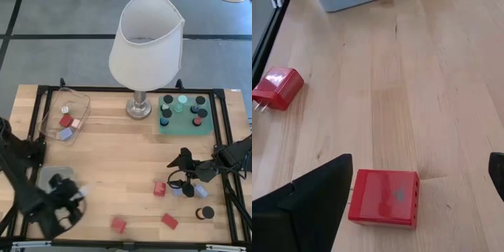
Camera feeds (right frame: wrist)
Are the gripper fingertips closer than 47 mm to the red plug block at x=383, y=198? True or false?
False
